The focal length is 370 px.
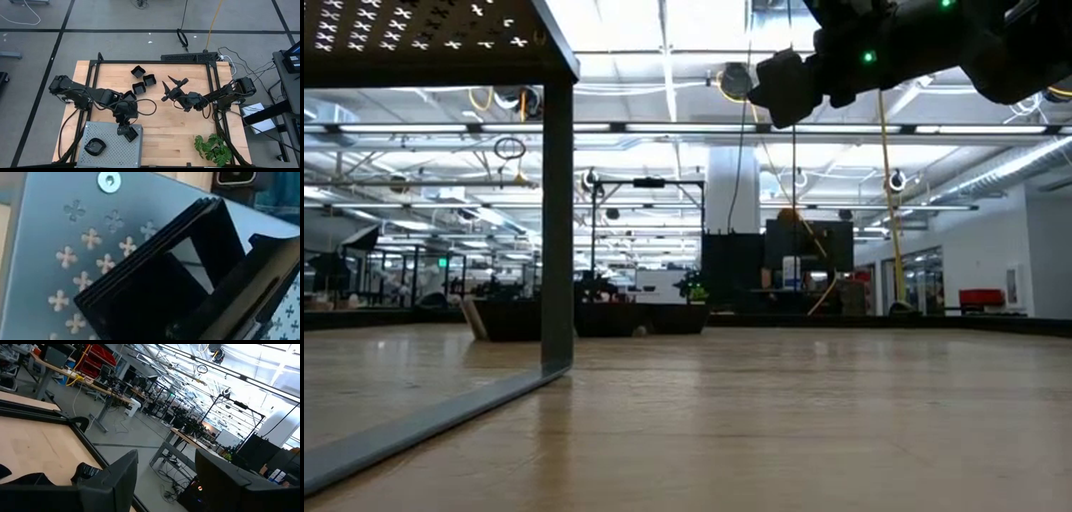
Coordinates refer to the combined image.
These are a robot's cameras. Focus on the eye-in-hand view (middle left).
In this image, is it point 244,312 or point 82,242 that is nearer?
point 244,312

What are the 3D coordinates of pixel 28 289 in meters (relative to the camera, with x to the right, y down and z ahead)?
(-0.042, 0.012, 0.125)

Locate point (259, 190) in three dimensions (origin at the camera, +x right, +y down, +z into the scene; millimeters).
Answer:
(97, -58, 335)

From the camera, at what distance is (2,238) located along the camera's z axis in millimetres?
265

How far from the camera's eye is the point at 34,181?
0.12m

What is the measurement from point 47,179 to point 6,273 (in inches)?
1.38

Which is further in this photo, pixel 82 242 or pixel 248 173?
pixel 248 173

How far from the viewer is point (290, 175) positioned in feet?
2.27

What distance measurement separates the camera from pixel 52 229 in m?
0.13

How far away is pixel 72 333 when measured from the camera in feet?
0.45

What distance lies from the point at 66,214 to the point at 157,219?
0.129ft

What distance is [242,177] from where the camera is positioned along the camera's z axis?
1.096 ft

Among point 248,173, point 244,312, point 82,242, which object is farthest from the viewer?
point 248,173

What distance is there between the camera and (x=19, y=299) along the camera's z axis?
12.3 cm

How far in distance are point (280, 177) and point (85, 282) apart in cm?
61.9

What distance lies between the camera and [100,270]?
140 mm

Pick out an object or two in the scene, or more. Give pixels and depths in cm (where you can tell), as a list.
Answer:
- square black mini plate [149, 292]
- tray [48, 225]: 12.8 cm
